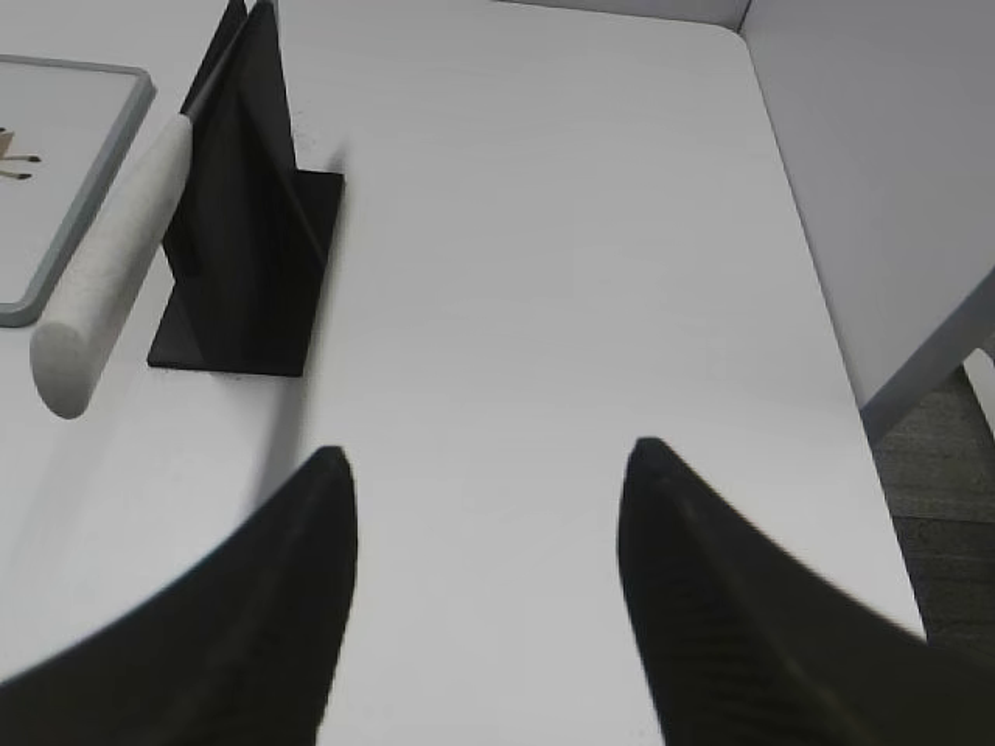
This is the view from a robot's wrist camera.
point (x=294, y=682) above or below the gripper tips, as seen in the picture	below
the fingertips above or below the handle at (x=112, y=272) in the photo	below
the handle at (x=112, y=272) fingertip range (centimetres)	18
